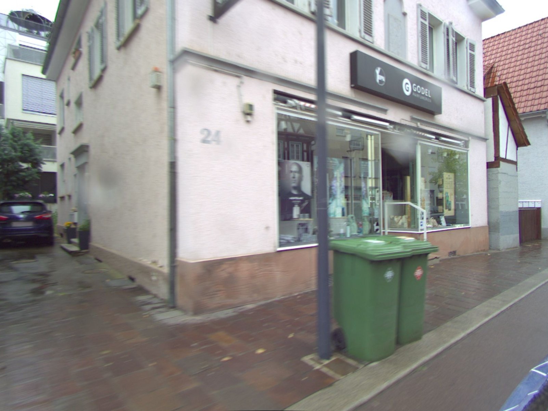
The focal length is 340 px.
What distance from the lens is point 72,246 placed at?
33.1 feet

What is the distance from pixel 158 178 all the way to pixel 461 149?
342 inches

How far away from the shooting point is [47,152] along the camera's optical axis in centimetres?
2191

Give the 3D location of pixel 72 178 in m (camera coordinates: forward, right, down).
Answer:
(11.76, -7.04, -0.92)

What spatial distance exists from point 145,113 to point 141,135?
1.27 feet

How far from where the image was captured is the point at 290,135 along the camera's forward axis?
29.5 feet

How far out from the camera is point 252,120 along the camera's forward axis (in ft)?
16.8

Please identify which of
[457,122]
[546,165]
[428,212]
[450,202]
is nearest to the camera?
[428,212]

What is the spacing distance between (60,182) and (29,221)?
4283mm

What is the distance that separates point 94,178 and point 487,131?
40.1 feet

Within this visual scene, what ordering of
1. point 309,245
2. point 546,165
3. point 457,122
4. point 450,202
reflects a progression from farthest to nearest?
point 546,165 > point 450,202 > point 457,122 > point 309,245

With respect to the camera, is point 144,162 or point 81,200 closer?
point 144,162

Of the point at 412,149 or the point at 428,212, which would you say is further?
the point at 412,149

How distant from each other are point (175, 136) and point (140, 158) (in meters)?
1.69

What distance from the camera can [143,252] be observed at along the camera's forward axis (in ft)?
19.7

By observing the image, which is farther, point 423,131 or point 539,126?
point 539,126

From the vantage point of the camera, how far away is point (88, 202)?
9.66 m

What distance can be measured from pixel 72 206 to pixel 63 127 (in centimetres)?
346

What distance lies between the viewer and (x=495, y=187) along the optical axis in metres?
11.2

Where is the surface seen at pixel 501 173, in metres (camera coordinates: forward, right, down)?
(11.05, 7.31, -0.98)

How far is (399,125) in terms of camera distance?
782cm

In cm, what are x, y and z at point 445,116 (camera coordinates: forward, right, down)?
(911, 456, -228)

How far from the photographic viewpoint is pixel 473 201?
1010 centimetres
